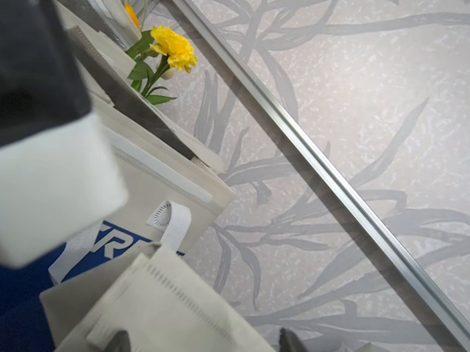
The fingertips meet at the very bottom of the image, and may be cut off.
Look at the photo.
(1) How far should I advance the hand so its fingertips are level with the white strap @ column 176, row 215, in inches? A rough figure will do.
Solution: roughly 7 in
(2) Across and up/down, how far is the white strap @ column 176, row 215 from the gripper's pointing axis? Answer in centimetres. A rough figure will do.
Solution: left: 3 cm, then down: 6 cm
